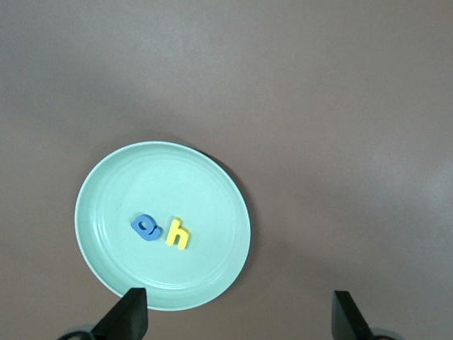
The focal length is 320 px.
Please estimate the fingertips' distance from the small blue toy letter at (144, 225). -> 24.5 cm
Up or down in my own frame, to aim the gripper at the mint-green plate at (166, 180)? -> up
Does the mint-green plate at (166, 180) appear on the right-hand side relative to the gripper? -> no
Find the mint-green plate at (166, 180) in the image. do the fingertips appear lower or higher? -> lower
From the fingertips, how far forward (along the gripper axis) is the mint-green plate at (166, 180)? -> 20.3 cm
